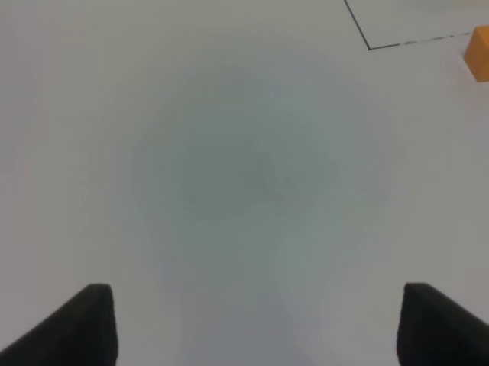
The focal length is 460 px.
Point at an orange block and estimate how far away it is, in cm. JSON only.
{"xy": [476, 57], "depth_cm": 46.8}
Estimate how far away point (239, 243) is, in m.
0.381
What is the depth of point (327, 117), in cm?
45.5
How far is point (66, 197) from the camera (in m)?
0.417
